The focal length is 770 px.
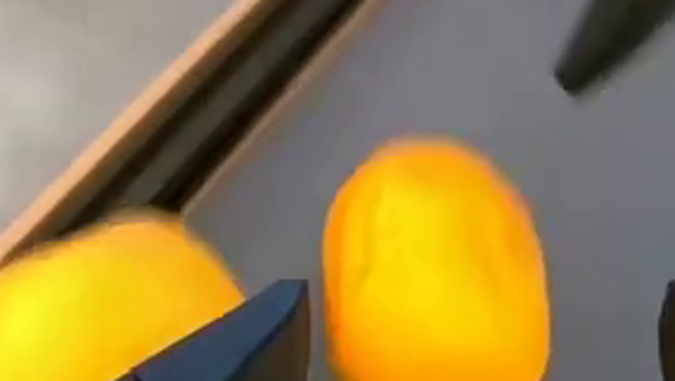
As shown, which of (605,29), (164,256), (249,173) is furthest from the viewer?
(249,173)

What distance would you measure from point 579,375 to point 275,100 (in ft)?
0.414

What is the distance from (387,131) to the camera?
0.248 metres

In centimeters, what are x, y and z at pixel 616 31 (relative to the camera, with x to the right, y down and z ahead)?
(5.1, -2.9, 13.3)

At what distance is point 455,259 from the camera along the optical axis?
17.0 centimetres

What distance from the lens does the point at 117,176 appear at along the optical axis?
21.8cm

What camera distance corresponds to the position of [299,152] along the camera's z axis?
0.243m

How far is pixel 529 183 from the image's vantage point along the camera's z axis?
0.785ft

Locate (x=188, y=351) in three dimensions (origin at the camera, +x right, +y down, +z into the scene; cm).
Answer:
(-1.5, 1.7, 8.2)

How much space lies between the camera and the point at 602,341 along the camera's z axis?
21.3 centimetres

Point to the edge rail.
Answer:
[43,207]

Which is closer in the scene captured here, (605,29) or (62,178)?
(605,29)

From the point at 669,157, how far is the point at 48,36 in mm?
1257

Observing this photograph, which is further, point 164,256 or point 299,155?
point 299,155

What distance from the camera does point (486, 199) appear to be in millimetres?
181

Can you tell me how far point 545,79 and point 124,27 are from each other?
118.5cm

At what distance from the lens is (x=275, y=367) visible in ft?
0.289

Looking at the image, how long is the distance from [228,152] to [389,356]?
9.7 centimetres
